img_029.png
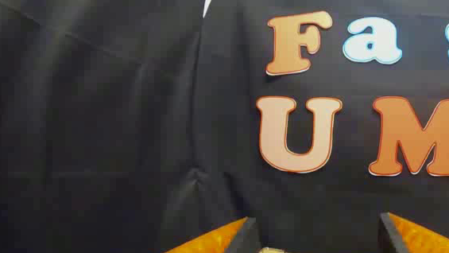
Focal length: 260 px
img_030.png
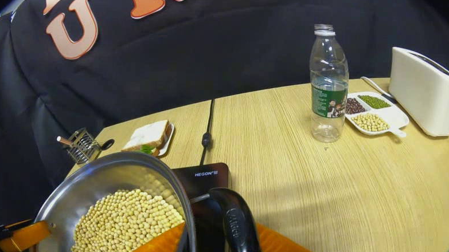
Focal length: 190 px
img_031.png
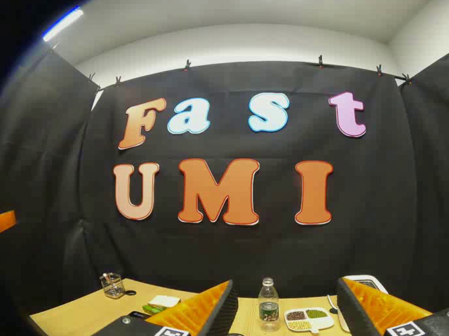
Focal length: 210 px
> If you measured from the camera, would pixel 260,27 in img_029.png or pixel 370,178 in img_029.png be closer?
Going with pixel 370,178 in img_029.png.
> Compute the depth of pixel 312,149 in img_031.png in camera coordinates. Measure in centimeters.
I'd estimate 80.6cm.
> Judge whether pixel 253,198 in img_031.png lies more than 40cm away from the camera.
Yes.
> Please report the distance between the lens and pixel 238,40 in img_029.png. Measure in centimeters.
106.7cm.
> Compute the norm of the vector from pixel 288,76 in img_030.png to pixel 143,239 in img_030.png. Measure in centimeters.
Somewhere around 58.2cm.
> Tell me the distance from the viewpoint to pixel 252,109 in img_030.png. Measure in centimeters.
Close to 44.4cm.
